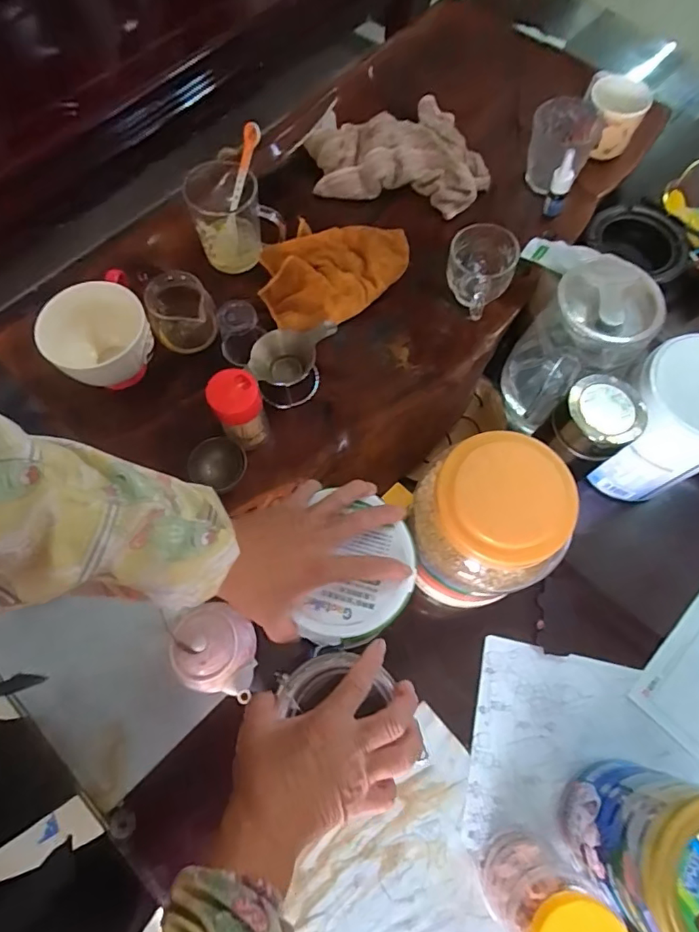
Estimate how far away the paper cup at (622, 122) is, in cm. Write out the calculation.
Opposite edges: (608, 72), (608, 161)
True size ~ 11.5 cm
Apparent size = 161 - 72 = 89 px
Focal length ~ 520 px
Distance = focal length * true size / apparent size = 520 * 11.5 / 89 = 67.2 cm
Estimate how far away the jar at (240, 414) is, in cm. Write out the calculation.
Opposite edges: (218, 372), (263, 443)
True size ~ 8.9 cm
Apparent size = sqrt((263 - 218)**2 + (443 - 372)**2) = 84 px
Distance = focal length * true size / apparent size = 520 * 8.9 / 84 = 55.1 cm
